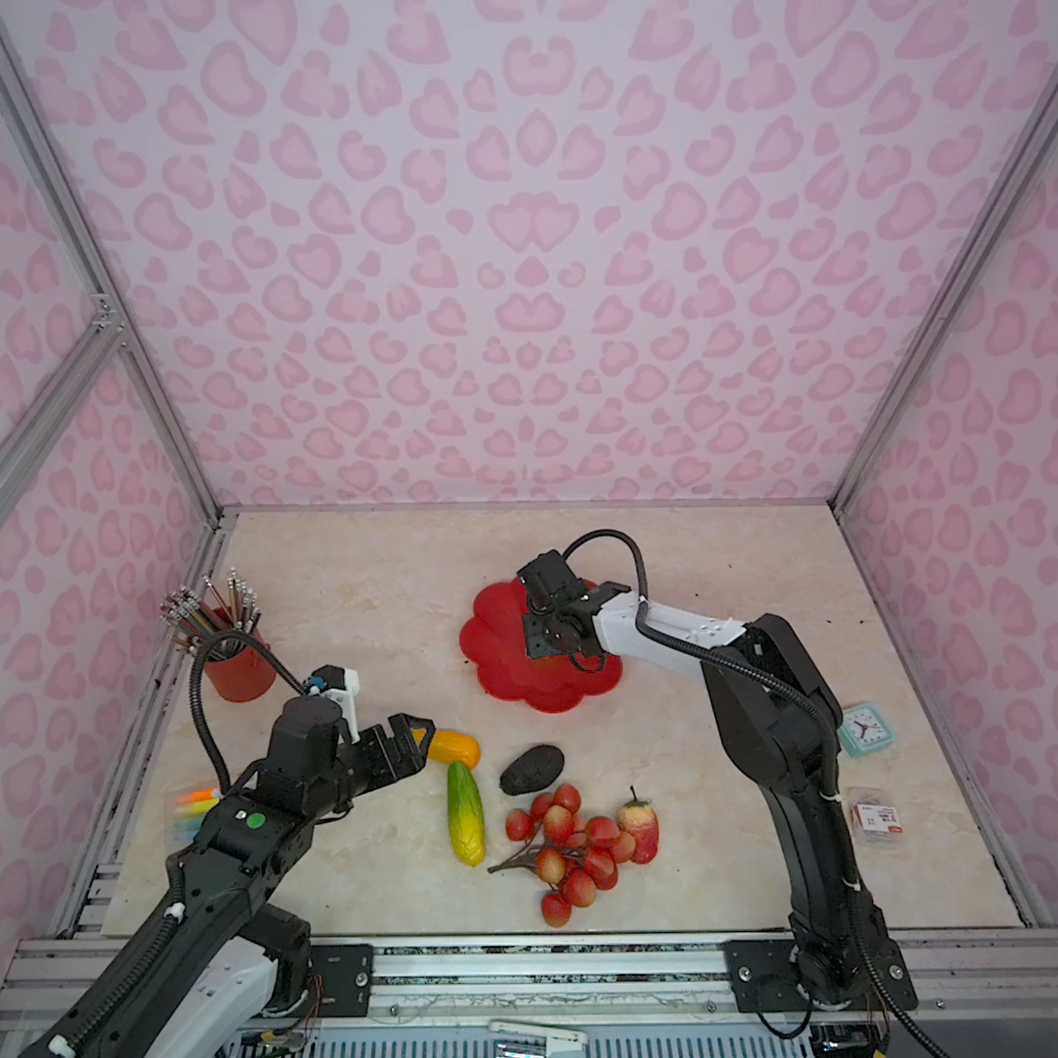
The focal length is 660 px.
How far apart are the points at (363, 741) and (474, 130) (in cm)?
74.4
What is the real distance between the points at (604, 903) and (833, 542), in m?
0.770
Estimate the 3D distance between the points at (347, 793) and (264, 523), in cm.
67.7
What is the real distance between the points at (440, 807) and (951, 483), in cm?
88.9
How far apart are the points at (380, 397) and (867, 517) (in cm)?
90.4
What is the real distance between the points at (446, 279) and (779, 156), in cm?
45.6
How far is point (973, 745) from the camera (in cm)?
95.4
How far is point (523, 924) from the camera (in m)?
0.782
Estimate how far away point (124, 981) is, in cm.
46.0
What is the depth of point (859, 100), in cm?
78.6
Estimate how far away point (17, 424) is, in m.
0.778
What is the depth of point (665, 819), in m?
0.859
